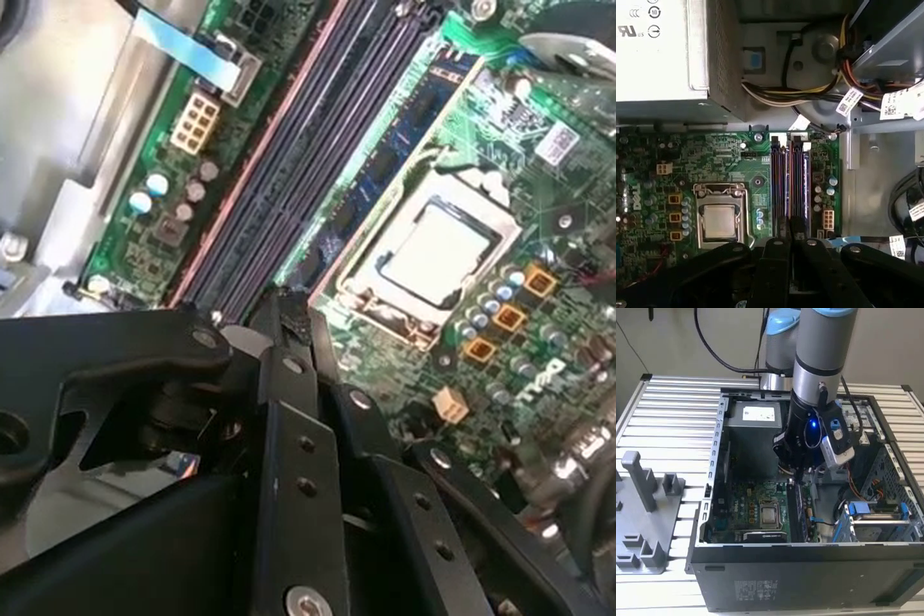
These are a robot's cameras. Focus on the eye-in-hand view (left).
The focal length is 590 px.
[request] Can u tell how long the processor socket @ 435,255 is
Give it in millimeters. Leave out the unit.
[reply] 75
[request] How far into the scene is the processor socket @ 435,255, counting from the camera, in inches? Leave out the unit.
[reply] 9.3
